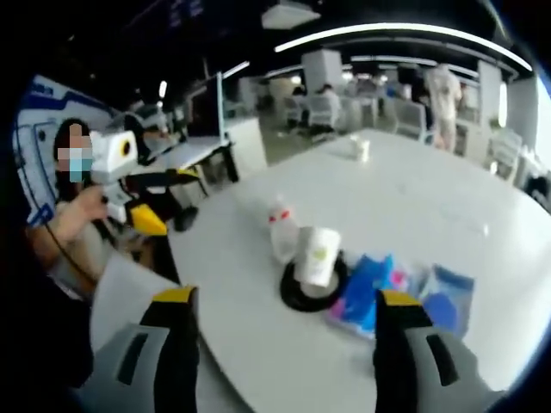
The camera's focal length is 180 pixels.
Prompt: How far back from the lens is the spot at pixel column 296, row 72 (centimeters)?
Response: 399.1 centimeters.

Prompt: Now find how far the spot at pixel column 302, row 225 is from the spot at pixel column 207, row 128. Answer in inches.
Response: Around 19.4 inches, point to point.

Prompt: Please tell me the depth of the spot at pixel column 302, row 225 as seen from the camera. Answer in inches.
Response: Approximately 15.9 inches.

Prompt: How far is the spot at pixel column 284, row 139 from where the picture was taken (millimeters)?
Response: 3490 millimeters or so.

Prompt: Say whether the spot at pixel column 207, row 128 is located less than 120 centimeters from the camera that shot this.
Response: yes

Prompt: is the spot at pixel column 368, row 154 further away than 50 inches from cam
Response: no

